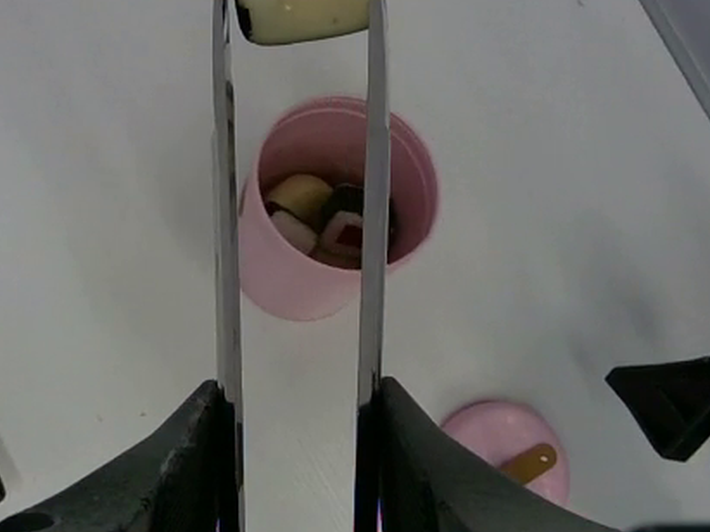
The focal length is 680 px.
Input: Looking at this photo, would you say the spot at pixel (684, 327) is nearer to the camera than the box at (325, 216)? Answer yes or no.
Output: no
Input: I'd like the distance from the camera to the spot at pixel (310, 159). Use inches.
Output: 17.8 in
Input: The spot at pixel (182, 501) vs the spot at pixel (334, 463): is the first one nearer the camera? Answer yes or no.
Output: yes
